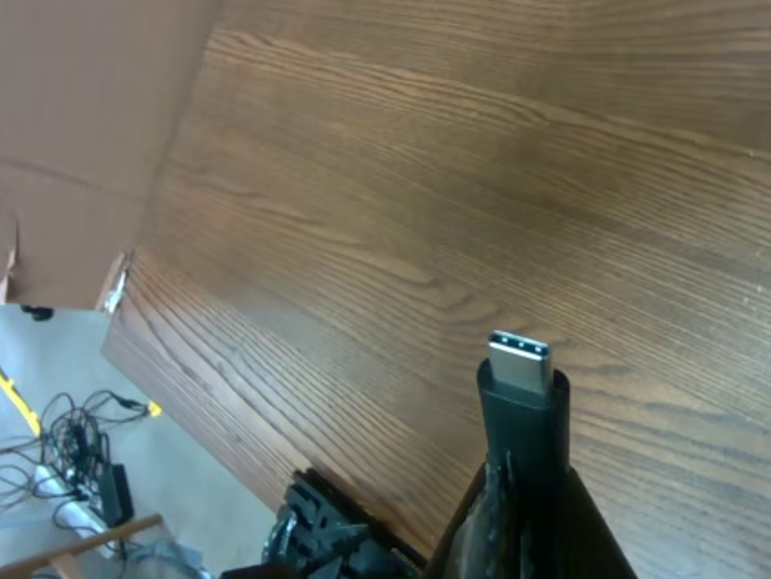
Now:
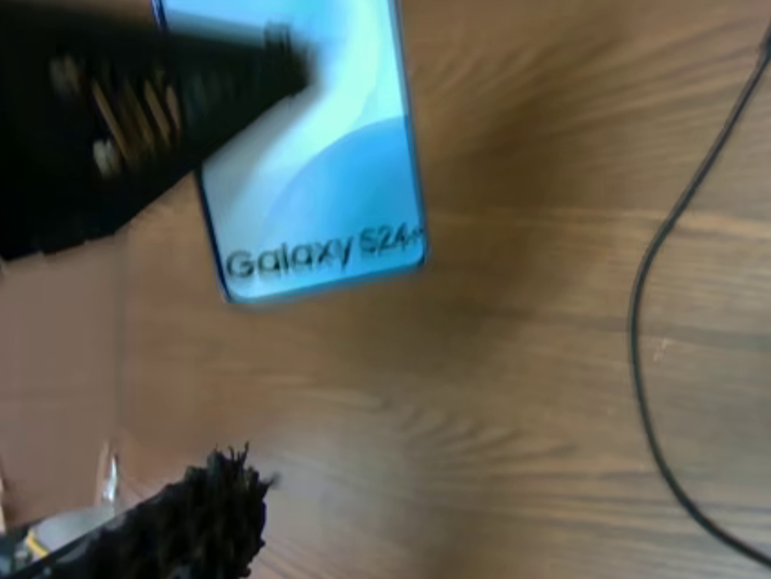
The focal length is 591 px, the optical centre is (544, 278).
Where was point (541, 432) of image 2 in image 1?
[595, 347]
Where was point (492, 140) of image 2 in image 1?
[630, 47]
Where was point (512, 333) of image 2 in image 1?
[594, 242]
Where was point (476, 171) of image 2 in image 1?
[603, 73]
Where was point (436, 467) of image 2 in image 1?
[470, 356]
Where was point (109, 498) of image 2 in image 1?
[110, 310]
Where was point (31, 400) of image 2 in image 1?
[65, 184]
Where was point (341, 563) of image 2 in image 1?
[339, 427]
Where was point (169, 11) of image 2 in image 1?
out of view
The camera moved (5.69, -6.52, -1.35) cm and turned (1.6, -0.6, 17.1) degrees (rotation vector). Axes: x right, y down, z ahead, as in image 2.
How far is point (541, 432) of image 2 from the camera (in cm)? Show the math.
Same point in image 1: (595, 347)
Lens distortion: small
Without the rotation = (595, 347) rotated by (-1.6, 0.6, -17.1) degrees = (622, 345)
Disparity in y = 345 - 432 = -87 px
Pixels from centre = 345 - 278 = 67 px
Depth = (focal length * move down - pixels from centre * move ahead) / disparity = (591 * (-6.52) - 67 * (-1.35)) / (-87) = (-3853.32 - (-90.45)) / (-87) = -3762.87 / (-87) = 43.3 cm
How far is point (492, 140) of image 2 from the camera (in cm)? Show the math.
Same point in image 1: (630, 47)
Lens distortion: small
Without the rotation = (630, 47) rotated by (-1.6, 0.6, -17.1) degrees = (567, 50)
Disparity in y = 50 - 140 = -90 px
Pixels from centre = 50 - 278 = -228 px
Depth = (focal length * move down - pixels from centre * move ahead) / disparity = (591 * (-6.52) - (-228) * (-1.35)) / (-90) = (-3853.32 - 307.8) / (-90) = -4161.12 / (-90) = 46.2 cm
